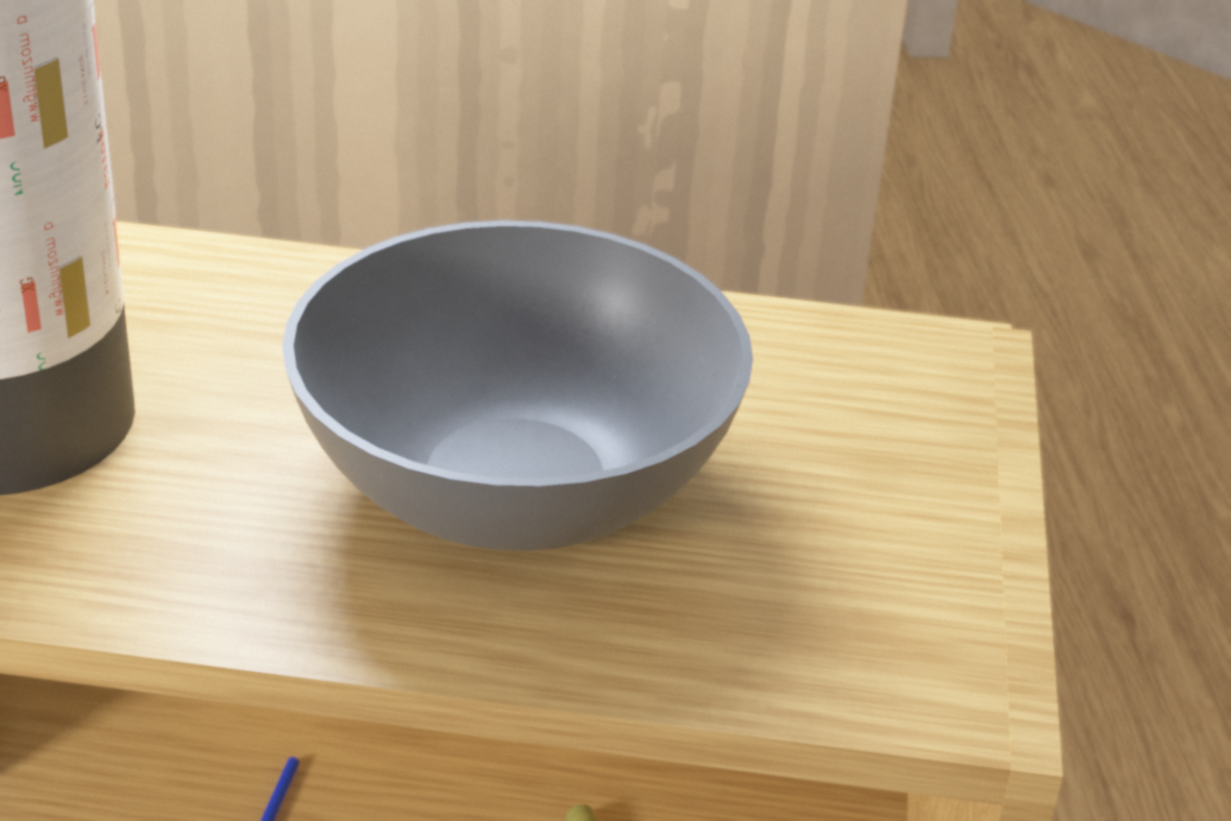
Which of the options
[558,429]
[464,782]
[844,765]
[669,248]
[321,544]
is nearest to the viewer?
[844,765]

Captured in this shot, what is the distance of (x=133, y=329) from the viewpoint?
2.109 ft

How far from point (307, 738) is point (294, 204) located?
520 mm

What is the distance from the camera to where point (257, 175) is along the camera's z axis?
1.212 m

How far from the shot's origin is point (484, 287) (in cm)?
61.5

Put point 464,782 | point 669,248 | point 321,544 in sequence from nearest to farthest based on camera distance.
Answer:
point 321,544 → point 464,782 → point 669,248

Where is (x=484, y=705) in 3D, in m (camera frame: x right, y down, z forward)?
(-0.034, 0.076, 0.516)

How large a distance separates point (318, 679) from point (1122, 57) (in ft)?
12.135

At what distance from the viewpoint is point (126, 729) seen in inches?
30.56

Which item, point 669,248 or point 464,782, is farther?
point 669,248

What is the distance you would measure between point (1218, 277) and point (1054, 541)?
0.809 m

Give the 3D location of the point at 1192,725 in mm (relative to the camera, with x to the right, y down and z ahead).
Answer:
(703, 384, 2456)

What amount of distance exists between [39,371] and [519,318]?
14.5cm

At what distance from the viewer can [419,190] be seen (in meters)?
1.227

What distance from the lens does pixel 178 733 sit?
77.6cm

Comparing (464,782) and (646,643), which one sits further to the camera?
(464,782)

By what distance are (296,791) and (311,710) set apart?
0.242 m

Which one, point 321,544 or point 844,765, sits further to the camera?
point 321,544

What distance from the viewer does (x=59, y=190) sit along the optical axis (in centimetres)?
53.1

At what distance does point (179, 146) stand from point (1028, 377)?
0.691 meters

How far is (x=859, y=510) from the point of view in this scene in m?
0.587

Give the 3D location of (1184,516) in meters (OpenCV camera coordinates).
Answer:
(0.788, 0.147, 2.790)

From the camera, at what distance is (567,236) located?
0.611 metres
